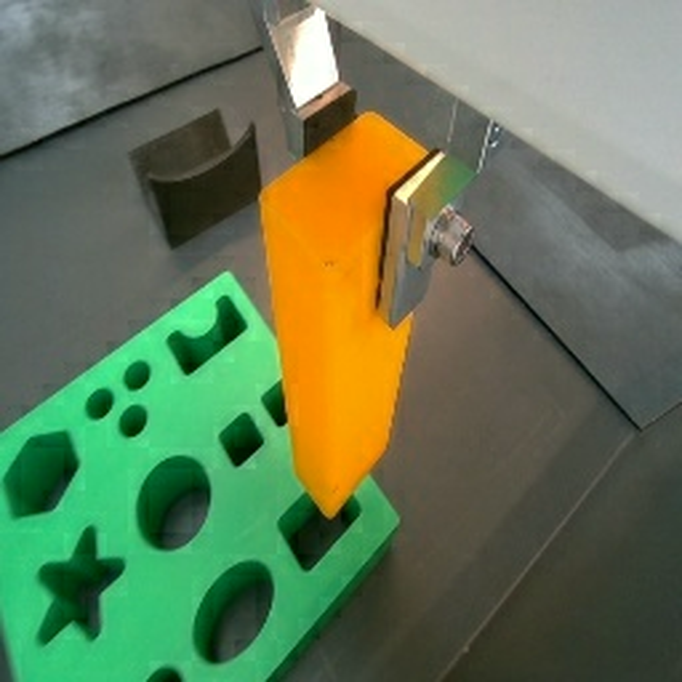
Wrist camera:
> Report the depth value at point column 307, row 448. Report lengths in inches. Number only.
7.7
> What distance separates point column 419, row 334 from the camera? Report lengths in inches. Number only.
16.7
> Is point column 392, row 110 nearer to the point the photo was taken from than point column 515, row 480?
no
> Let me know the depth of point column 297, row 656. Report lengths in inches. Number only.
11.3
